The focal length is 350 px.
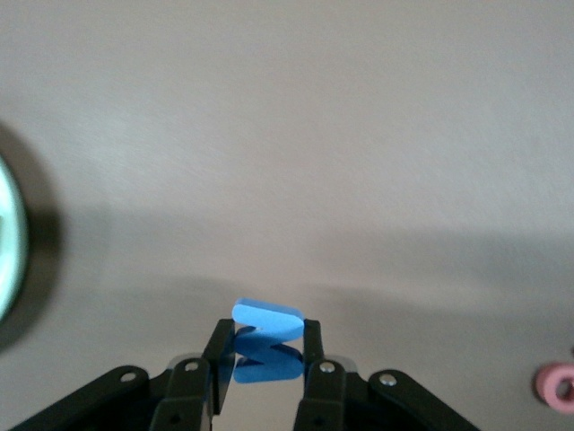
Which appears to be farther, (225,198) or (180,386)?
(225,198)

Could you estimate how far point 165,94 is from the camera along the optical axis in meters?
0.243

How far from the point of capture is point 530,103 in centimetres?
23.4

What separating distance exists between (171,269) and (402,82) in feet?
0.682

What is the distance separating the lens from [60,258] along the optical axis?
0.826 feet

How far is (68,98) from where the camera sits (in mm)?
246

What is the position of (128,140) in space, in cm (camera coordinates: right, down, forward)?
(-11.5, -5.6, 24.6)

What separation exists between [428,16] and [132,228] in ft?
0.829

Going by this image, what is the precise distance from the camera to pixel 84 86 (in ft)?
0.805

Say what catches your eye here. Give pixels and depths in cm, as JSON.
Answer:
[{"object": "small blue foam letter", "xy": [265, 345], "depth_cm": 14.6}]

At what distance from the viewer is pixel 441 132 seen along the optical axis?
0.237m

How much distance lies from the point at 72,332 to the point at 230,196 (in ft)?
0.511

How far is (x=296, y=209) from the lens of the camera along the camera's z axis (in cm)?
24.4

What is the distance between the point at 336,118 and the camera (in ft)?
0.785

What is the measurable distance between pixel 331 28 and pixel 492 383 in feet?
0.899

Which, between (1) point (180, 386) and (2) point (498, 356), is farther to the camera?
(2) point (498, 356)

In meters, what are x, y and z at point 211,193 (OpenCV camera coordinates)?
(-0.056, -0.018, 0.246)

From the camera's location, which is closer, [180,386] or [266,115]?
[180,386]
